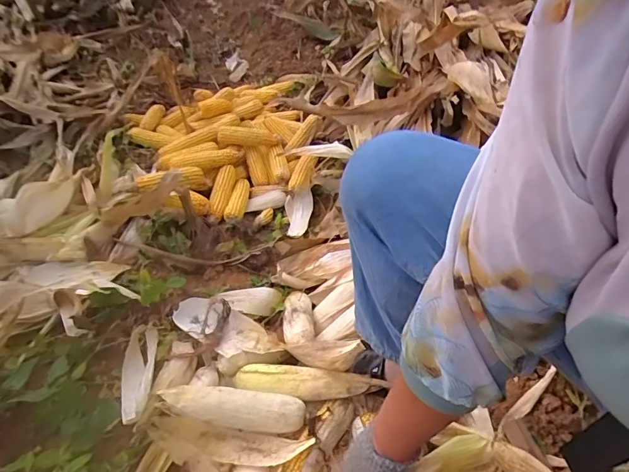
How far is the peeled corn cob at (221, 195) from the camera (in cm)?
118.5
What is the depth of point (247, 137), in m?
1.270
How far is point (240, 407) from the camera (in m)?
0.622
